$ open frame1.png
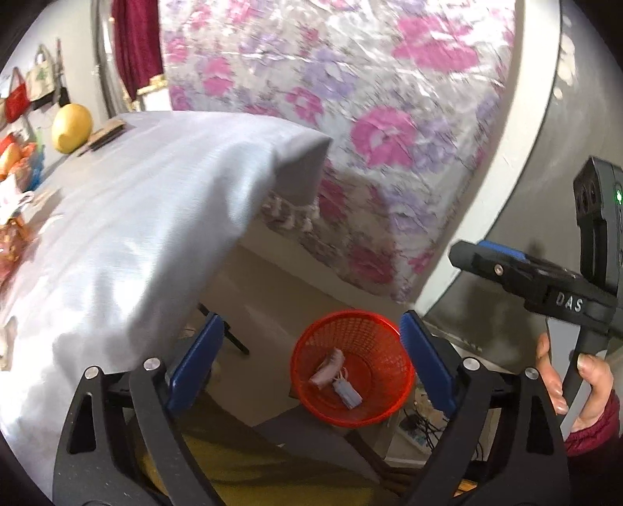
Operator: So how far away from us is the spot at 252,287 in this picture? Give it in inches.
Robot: about 37.3 inches
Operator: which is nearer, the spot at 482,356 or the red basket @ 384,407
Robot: the red basket @ 384,407
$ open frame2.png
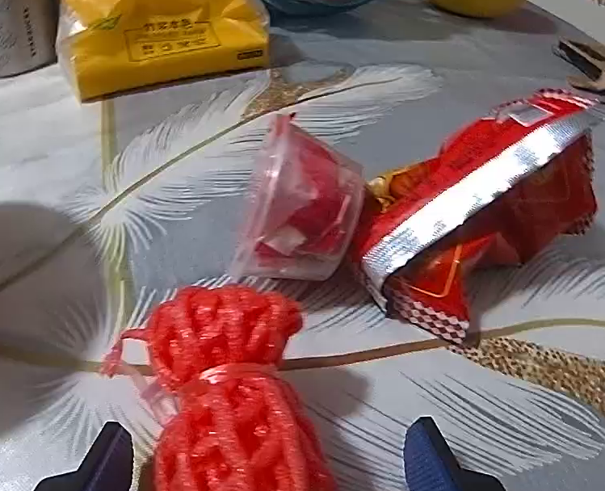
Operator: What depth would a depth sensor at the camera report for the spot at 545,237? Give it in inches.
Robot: about 7.0 inches
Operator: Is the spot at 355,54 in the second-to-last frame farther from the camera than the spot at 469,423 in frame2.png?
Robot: yes
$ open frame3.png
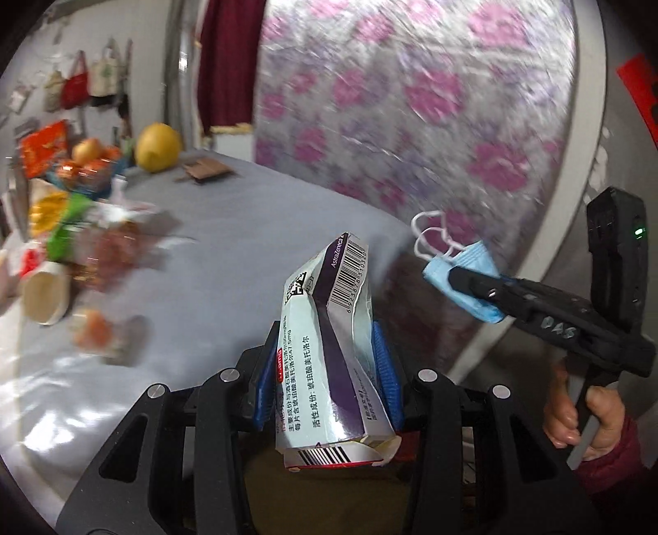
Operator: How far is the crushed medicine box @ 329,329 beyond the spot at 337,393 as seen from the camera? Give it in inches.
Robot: about 1.0 inches
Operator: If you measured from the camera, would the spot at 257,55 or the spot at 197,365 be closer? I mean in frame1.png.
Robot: the spot at 197,365
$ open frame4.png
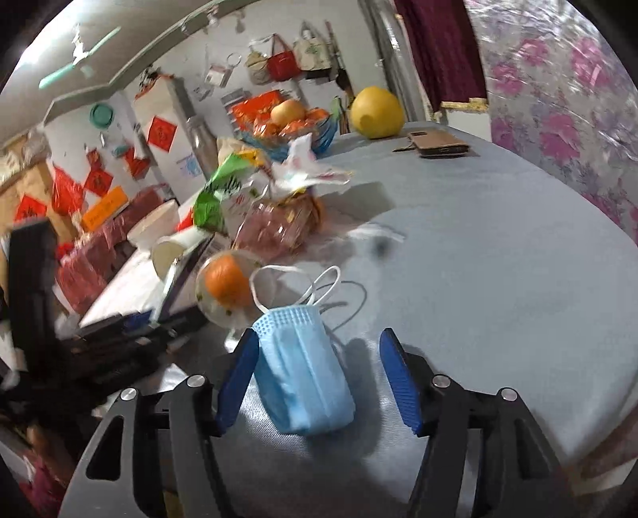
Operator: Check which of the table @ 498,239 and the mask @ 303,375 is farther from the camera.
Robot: the table
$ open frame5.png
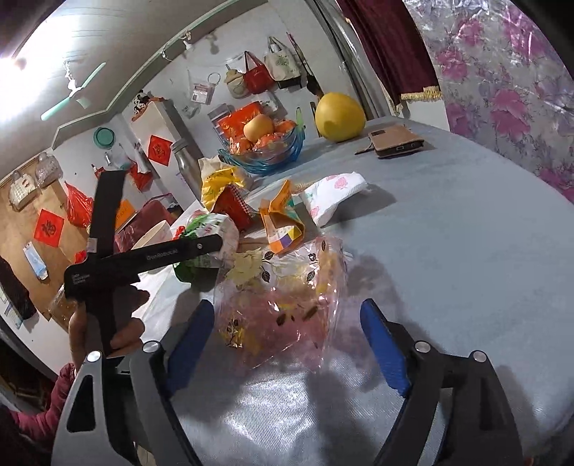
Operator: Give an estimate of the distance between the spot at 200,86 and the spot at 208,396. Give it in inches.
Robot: about 111.4 inches
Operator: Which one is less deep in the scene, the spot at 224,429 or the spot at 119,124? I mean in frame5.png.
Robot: the spot at 224,429
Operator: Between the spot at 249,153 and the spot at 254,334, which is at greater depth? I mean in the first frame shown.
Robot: the spot at 254,334
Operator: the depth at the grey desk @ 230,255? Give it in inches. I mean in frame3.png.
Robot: about 10.8 inches
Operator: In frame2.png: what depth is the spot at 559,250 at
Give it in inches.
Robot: about 8.0 inches
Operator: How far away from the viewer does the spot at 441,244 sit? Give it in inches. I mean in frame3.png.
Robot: about 18.8 inches
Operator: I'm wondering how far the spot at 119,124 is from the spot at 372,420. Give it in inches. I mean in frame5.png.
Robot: about 143.6 inches
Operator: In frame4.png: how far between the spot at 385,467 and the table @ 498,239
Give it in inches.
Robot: about 7.0 inches
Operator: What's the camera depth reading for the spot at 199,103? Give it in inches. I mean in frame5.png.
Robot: about 81.4 inches
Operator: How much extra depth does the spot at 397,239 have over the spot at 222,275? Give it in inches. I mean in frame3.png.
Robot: about 2.9 inches
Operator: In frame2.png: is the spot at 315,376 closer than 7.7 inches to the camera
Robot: yes
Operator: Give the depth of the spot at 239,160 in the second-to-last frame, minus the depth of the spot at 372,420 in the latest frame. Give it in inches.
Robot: 5.2 inches
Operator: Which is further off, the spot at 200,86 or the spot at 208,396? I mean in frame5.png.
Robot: the spot at 200,86
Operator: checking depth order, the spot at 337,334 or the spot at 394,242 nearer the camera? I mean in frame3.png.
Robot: the spot at 337,334
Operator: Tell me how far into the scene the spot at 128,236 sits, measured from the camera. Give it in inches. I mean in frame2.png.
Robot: about 7.3 inches
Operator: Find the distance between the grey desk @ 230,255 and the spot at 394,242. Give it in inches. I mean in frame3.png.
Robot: about 7.8 inches
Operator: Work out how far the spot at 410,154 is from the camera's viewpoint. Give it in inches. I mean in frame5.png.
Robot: about 11.3 inches
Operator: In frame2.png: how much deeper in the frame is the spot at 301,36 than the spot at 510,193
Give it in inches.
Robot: about 7.8 inches
